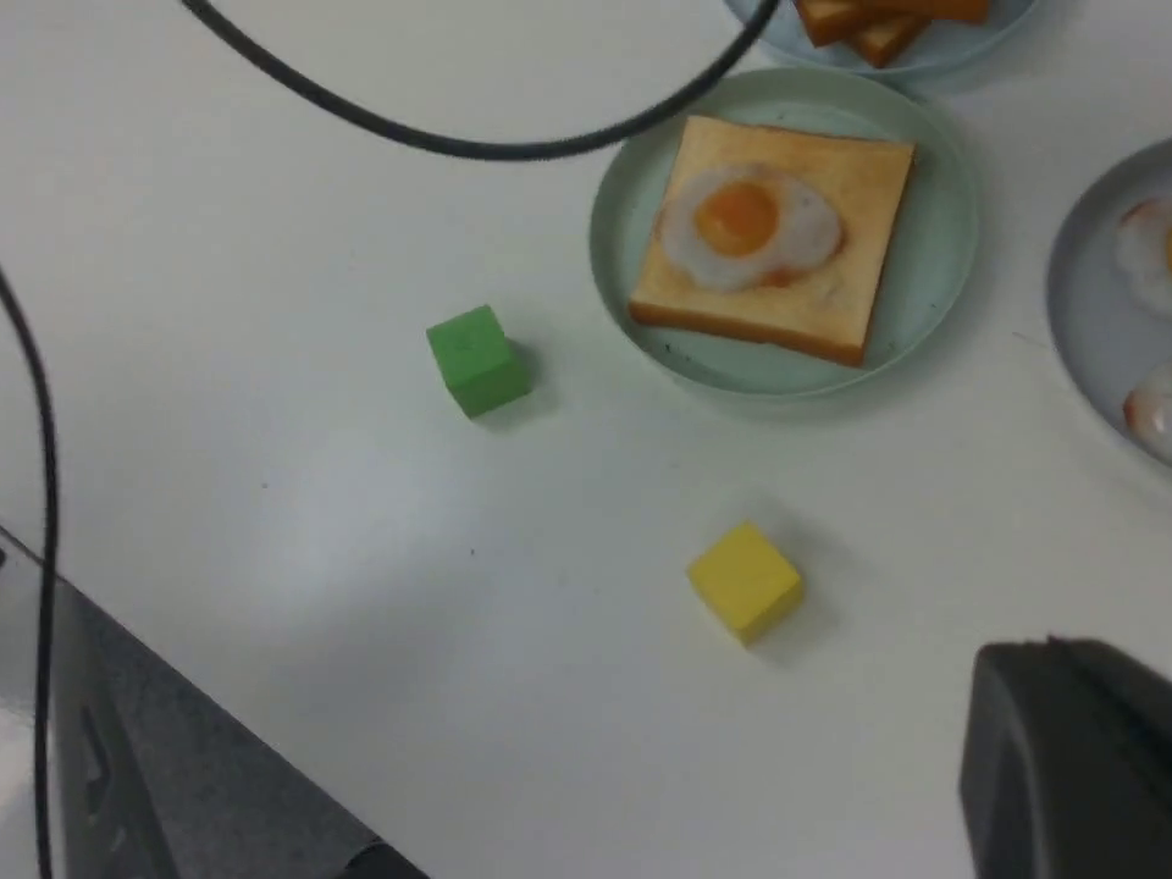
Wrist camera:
How far is the yellow block from where the picture was taken (inches)? Just the number. 18.2
Set the gripper width for the yellow block: how wide is it (inches)? Just the number. 1.5
